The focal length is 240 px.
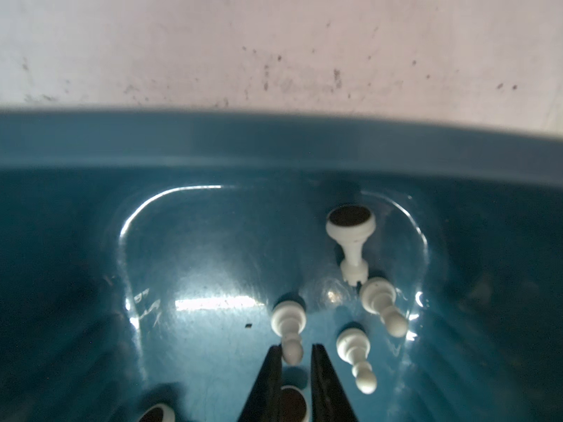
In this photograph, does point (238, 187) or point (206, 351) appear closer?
point (238, 187)

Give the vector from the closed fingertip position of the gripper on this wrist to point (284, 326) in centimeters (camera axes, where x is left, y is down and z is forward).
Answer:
(0.3, -0.8, 0.8)

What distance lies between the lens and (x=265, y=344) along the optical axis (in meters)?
0.111

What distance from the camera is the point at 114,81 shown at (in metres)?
0.086

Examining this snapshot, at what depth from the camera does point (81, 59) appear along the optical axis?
0.276ft

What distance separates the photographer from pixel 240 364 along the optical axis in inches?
4.49

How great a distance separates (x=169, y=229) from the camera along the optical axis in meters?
0.095

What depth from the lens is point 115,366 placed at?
0.104m

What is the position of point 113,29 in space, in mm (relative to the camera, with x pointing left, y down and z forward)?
(53, -54, 82)

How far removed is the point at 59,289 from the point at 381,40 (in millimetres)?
133

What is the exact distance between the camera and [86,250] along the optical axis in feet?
0.287

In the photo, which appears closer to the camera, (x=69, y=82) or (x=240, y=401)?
(x=69, y=82)

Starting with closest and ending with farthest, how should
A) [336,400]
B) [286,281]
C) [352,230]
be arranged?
[336,400]
[352,230]
[286,281]

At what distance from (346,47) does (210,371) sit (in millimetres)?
142

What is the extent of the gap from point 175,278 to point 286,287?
0.047m

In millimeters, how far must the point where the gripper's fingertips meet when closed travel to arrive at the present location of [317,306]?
23

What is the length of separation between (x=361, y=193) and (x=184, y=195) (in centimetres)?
6.7

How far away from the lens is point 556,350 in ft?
0.186

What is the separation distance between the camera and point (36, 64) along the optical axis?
0.277 ft

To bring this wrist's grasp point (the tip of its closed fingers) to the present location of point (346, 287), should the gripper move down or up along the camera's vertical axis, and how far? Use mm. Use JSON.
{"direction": "up", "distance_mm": 23}

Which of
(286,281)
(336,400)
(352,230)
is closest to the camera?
(336,400)

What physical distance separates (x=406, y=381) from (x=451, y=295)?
56 mm

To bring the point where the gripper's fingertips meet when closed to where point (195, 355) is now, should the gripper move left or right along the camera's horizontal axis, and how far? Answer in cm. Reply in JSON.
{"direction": "left", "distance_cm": 4.5}

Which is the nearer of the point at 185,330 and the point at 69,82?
the point at 69,82

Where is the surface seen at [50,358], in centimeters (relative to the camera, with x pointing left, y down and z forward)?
(7.4, 4.5, 7.9)

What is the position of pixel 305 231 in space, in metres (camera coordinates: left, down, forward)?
(-0.010, 0.008, 0.096)

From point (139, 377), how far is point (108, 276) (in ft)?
0.172
